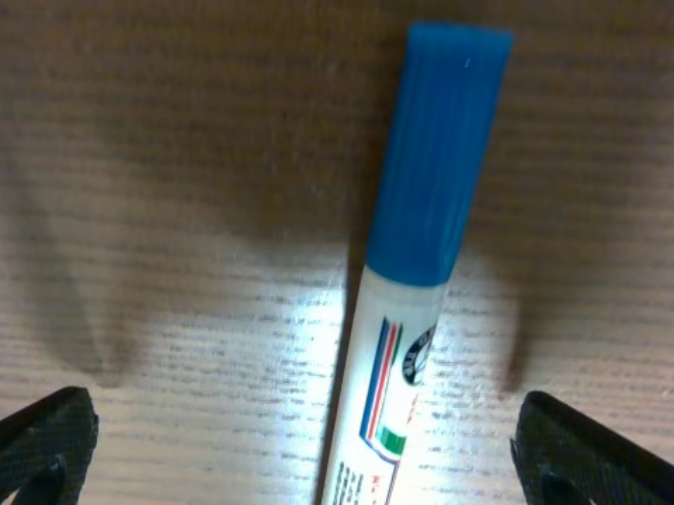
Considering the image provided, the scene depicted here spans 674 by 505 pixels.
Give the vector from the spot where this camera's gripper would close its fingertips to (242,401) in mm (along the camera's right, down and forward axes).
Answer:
(-14, 1, 9)

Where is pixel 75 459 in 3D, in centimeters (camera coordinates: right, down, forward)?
(-5.2, 4.1, 8.5)

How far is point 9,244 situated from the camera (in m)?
0.086

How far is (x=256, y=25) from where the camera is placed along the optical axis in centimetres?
7.2

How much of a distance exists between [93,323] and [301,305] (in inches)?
1.78

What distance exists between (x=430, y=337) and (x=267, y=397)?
43 mm

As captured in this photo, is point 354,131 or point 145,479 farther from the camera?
point 145,479

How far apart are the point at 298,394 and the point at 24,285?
63 mm

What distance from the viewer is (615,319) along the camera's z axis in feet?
0.321

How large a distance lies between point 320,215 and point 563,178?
44mm

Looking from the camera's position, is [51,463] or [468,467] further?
[468,467]

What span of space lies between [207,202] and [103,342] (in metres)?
0.042

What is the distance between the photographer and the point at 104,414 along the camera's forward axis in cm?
10.5

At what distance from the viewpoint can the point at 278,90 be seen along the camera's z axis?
0.249 ft

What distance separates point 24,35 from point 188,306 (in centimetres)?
5.6

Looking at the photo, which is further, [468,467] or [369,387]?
[468,467]

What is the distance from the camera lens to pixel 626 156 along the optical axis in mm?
83

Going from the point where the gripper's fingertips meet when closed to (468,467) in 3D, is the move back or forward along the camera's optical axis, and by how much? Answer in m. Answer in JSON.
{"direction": "forward", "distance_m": 0.021}

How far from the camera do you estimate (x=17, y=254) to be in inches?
3.41

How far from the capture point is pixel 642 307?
97 millimetres

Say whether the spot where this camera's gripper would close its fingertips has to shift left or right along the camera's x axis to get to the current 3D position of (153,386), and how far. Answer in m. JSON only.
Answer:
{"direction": "left", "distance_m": 0.034}

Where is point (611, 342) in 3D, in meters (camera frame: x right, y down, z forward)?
(0.058, 0.019, 0.101)

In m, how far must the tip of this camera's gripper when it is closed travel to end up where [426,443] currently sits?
0.036

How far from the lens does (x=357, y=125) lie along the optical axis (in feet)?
0.259

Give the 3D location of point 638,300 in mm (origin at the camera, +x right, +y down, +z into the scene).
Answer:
(60, 10, 96)
